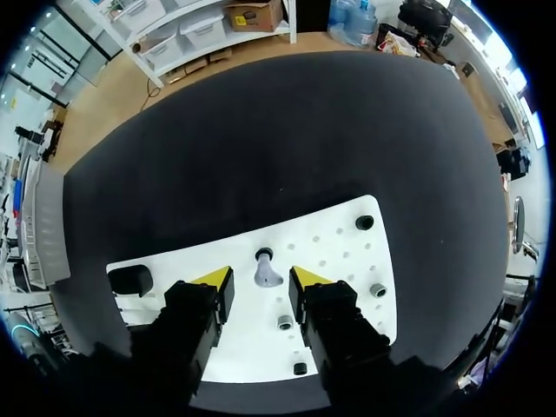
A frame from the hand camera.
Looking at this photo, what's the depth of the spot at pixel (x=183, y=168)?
6.3 in
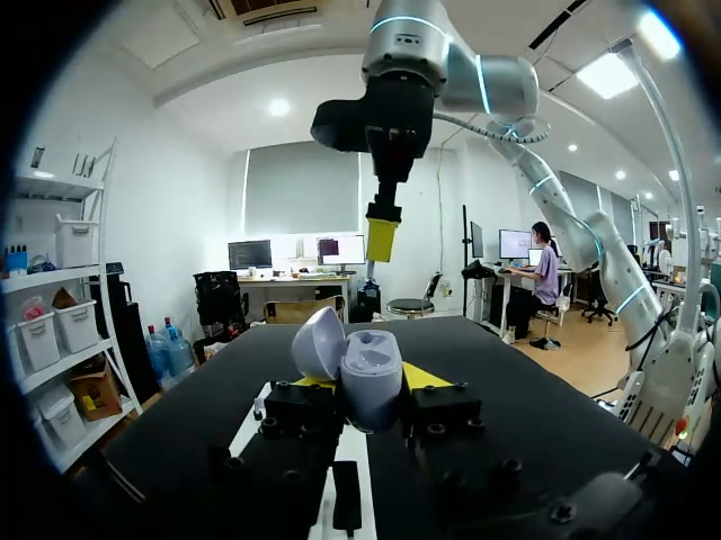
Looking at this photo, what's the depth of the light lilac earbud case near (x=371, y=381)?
3.3 in
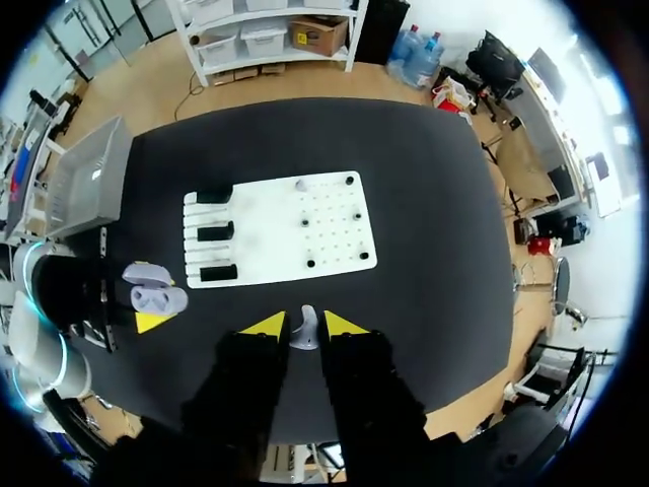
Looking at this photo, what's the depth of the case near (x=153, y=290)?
5.3 in
